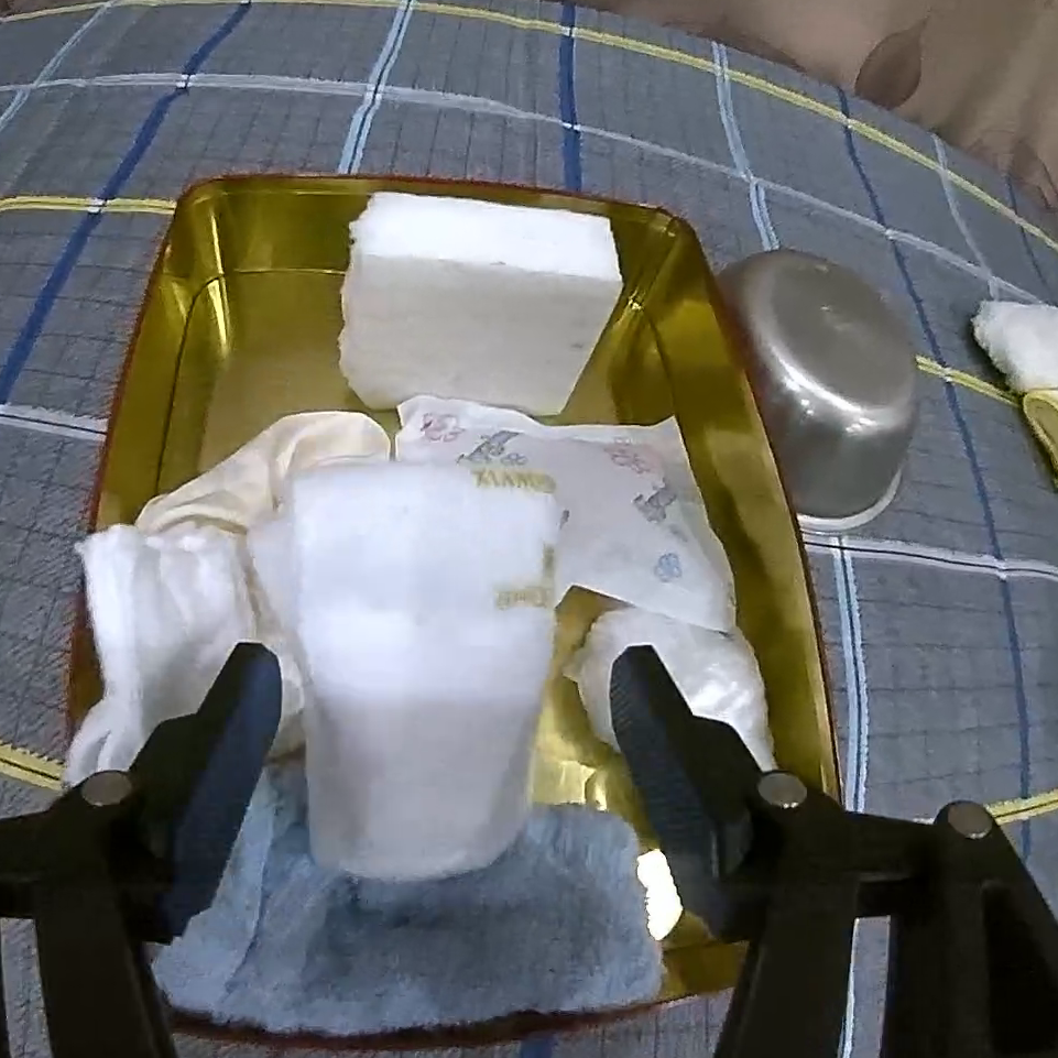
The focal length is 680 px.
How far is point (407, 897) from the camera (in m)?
0.12
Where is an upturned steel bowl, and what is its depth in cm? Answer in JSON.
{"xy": [830, 374], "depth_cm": 20.6}
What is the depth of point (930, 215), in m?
0.35
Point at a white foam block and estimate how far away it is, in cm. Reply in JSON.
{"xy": [478, 308], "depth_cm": 18.1}
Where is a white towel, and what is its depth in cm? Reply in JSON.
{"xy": [137, 628], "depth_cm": 11.4}
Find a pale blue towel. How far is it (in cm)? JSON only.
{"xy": [412, 936], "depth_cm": 11.5}
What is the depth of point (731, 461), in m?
0.19
